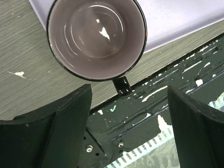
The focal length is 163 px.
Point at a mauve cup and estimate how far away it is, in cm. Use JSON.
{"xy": [96, 29], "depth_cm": 21.6}
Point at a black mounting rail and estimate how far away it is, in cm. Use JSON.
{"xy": [185, 86], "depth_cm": 28.3}
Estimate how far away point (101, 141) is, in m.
0.275
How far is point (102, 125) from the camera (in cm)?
26.9
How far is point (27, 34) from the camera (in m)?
0.210
